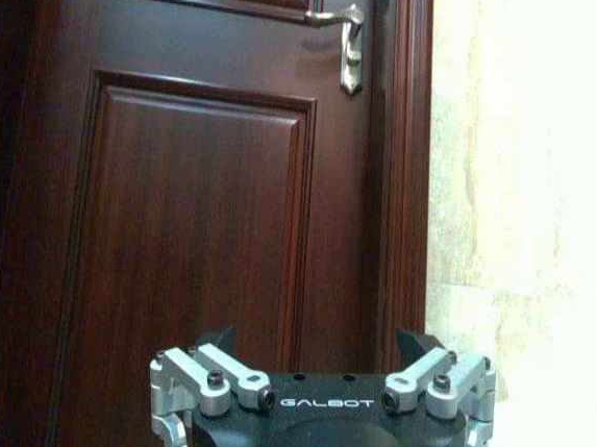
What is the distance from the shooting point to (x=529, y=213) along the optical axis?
613 mm

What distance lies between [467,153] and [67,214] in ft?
2.476

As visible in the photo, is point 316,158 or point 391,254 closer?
point 391,254

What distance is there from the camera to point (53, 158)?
654mm

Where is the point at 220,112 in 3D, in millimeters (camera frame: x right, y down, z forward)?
(-158, -170, 692)

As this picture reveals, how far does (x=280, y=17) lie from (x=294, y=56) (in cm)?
7.2

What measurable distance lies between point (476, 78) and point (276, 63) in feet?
1.280

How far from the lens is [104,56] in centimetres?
68.1

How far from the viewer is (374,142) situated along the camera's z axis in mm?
665

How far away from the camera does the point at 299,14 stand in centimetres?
72.4

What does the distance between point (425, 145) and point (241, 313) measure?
0.411 meters

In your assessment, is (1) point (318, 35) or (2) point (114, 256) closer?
(2) point (114, 256)

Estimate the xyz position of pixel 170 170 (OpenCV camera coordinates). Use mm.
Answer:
(-253, -79, 673)

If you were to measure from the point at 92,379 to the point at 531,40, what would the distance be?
0.964 m

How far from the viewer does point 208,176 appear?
67.8 cm

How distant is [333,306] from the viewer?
66.8cm

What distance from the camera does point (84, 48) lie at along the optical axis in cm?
67.9

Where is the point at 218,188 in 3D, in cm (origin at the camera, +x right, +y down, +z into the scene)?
(-15.9, -5.3, 67.7)

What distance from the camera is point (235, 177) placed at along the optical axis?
68.1 cm

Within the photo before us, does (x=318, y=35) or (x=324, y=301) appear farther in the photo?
(x=318, y=35)

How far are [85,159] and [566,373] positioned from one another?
3.038 ft
